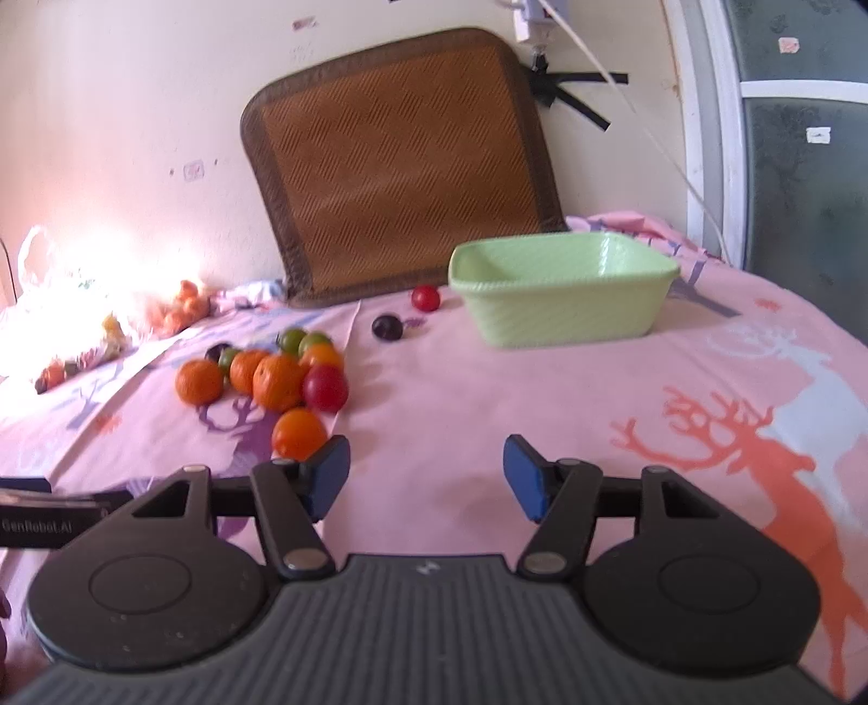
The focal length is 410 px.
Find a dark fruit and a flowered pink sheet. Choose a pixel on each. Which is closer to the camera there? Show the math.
Dark fruit: pixel (324, 388), depth ≈ 23.3 cm
Flowered pink sheet: pixel (746, 390), depth ≈ 18.7 cm
Compare the depths: 18.7 < 23.3
Closer: flowered pink sheet
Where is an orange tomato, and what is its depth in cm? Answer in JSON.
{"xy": [299, 434], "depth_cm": 19.0}
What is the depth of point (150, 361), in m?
0.365
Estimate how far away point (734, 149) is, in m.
0.383
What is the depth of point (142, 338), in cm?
42.3
